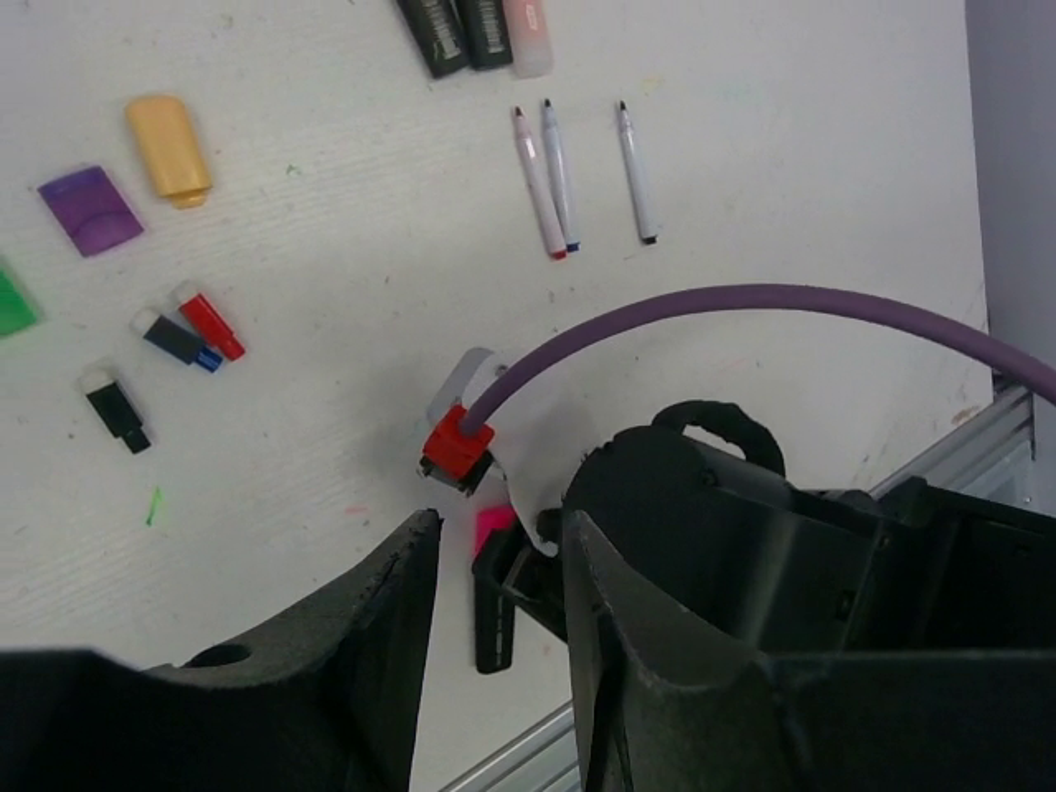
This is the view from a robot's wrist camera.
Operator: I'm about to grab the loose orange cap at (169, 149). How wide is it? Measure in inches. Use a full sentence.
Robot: Edge to edge, the loose orange cap at (169, 149) spans 1.0 in.
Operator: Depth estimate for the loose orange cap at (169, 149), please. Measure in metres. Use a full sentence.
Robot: The distance from the camera to the loose orange cap at (169, 149) is 0.274 m.
